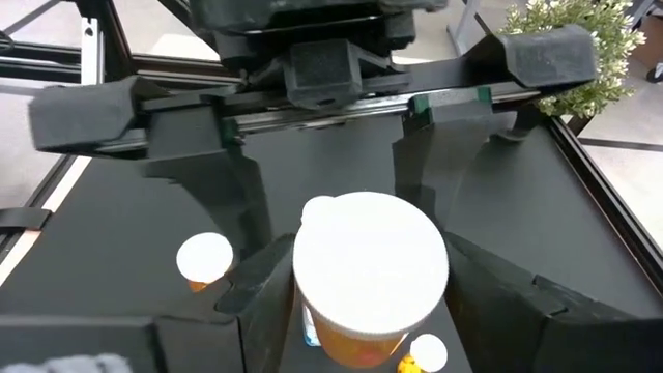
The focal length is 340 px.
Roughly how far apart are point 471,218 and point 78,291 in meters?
0.443

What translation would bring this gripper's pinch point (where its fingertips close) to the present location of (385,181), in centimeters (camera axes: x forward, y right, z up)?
(34.8, 6.1, 2.7)

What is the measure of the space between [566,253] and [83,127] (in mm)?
490

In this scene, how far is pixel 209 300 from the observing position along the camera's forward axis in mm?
63

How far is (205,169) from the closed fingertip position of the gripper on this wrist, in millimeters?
58

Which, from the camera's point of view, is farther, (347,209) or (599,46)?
(599,46)

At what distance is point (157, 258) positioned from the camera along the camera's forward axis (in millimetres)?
349

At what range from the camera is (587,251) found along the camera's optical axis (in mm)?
418

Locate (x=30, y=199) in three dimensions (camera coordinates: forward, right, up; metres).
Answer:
(0.377, -0.344, -0.013)

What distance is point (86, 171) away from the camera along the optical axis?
41.4cm

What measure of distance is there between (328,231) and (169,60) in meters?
0.580

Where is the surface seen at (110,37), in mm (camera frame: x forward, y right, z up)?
(479, -322, 217)

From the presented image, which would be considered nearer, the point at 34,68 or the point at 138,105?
the point at 138,105

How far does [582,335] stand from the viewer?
0.051m

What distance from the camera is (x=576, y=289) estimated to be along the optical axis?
380 millimetres

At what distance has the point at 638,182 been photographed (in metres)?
1.844

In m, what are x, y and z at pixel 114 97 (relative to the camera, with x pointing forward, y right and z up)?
(0.099, -0.065, 0.027)

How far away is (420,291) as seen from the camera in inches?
3.41

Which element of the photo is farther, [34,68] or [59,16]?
[59,16]

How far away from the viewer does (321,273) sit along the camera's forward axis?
9.1cm

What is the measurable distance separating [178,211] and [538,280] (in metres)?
0.390

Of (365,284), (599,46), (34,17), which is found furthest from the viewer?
(34,17)

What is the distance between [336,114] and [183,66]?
1.724 ft

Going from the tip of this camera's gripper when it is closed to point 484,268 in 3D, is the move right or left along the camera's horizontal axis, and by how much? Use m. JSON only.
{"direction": "right", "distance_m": 0.024}

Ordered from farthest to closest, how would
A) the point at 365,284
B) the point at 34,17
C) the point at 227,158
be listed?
the point at 34,17
the point at 227,158
the point at 365,284

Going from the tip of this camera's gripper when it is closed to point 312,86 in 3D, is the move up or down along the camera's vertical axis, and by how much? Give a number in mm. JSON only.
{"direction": "up", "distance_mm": 50}

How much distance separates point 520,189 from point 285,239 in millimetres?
475
